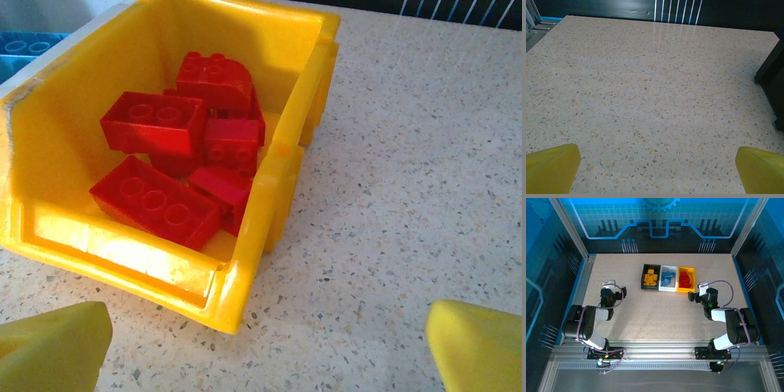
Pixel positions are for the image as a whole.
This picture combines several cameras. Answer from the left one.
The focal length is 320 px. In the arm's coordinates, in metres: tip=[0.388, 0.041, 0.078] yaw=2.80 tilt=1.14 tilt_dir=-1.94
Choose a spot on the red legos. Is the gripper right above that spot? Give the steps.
Red legos: at (155, 122)
Going straight down, the gripper lands at: (259, 367)
Error right in the image: about -0.058 m
Error up in the image: about 0.110 m
Image right, in the arm's axes = (cos(yaw), sin(yaw)) = (cos(2.80), sin(2.80)) = (-0.942, 0.335)
Image up, in the arm's axes = (-sin(yaw), cos(yaw)) = (-0.335, -0.942)
Move = error right * image right + error up * image up = -0.058 * (-0.942, 0.335) + 0.110 * (-0.335, -0.942) = (0.018, -0.123) m
Goal = tip + move = (0.388, 0.041) + (0.018, -0.123) = (0.406, -0.082) m
Length of the move = sqrt(0.018^2 + (-0.123)^2) = 0.124 m
Lined up (within 0.02 m)? 0.124 >= 0.02, so no
